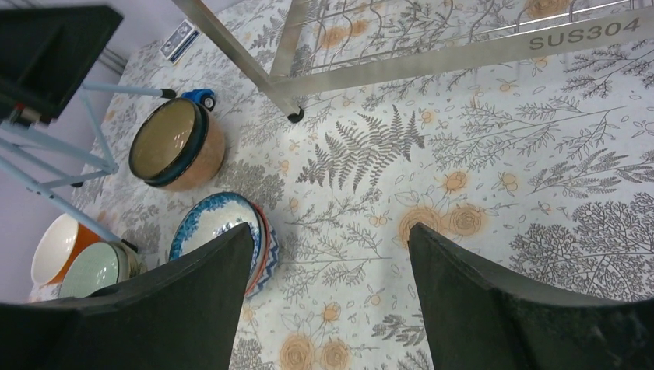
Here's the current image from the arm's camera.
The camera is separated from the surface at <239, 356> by 356 mm.
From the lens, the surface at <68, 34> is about 221 mm away.
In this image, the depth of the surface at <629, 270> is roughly 228 mm.
